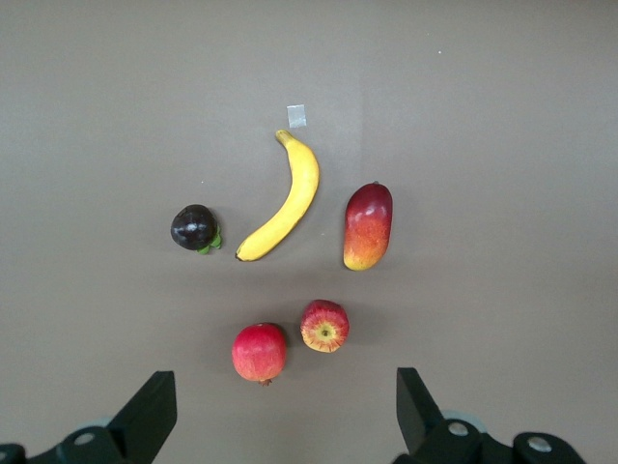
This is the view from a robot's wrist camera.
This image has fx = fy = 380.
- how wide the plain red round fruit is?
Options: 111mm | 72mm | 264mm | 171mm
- 72mm
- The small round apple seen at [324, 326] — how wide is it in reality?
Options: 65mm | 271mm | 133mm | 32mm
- 65mm
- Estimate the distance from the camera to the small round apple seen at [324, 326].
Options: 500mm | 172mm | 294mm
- 500mm
